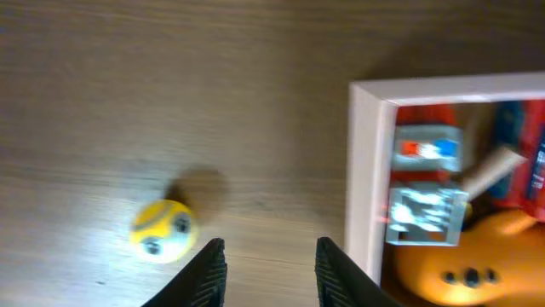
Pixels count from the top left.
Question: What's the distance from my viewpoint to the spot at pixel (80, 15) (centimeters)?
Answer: 24.1 cm

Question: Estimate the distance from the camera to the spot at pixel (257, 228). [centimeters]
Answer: 28.9 cm

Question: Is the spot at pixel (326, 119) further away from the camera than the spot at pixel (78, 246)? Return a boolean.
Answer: false

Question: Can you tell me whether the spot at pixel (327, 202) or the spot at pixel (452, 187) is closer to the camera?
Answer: the spot at pixel (452, 187)

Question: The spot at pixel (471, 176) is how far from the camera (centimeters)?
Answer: 21.6 cm

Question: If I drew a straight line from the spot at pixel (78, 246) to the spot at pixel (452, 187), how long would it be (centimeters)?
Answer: 39.1 cm

